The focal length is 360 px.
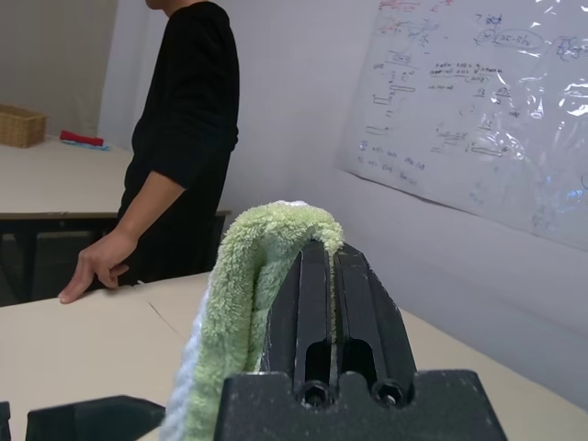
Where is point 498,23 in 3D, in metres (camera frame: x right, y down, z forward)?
(0.719, -0.681, 1.249)

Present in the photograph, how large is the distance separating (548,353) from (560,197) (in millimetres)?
503

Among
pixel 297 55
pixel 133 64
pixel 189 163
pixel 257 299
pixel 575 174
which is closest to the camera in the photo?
pixel 257 299

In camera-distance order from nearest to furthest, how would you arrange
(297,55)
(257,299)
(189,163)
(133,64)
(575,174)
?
(257,299) < (189,163) < (575,174) < (297,55) < (133,64)

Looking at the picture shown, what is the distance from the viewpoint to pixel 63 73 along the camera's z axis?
254.5 centimetres

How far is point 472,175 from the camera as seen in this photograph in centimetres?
132.5

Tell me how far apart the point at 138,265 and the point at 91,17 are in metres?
2.503

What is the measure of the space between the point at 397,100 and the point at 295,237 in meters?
1.535

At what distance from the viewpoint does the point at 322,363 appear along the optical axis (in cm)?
8.1

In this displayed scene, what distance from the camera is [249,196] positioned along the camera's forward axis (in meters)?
2.126

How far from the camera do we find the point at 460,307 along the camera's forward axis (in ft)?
4.457

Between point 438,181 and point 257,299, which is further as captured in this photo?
point 438,181

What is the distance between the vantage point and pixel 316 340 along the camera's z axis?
81 millimetres

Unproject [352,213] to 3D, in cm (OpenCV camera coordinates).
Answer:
(28.6, -3.0, 168.0)

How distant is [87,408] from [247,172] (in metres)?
1.965

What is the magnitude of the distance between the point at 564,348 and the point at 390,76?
46.05 inches

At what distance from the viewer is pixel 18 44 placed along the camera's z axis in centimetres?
233.5

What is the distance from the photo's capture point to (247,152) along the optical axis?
2.132 meters

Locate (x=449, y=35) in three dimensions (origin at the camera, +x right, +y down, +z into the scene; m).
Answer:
(0.598, -0.694, 1.356)

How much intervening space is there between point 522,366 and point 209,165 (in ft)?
3.977

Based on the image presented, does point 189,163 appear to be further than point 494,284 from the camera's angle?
No

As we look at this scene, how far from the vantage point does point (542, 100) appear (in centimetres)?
117.5

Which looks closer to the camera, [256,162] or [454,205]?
[454,205]
